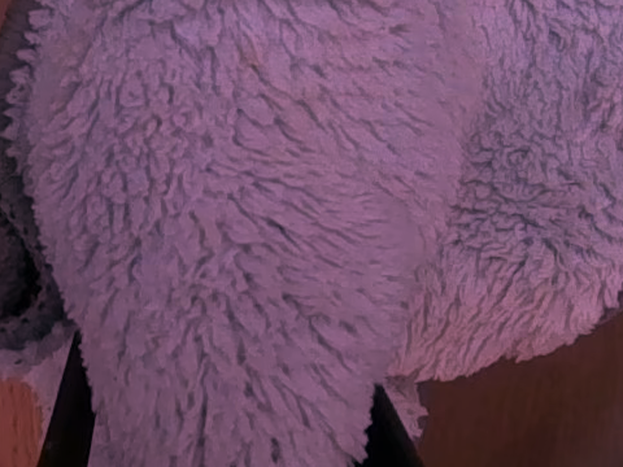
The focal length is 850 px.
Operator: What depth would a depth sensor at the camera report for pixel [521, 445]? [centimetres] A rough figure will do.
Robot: 47
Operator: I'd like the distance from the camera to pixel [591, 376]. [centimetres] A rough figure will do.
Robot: 46
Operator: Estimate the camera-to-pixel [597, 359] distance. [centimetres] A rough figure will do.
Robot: 46
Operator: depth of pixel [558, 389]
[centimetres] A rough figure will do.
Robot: 46
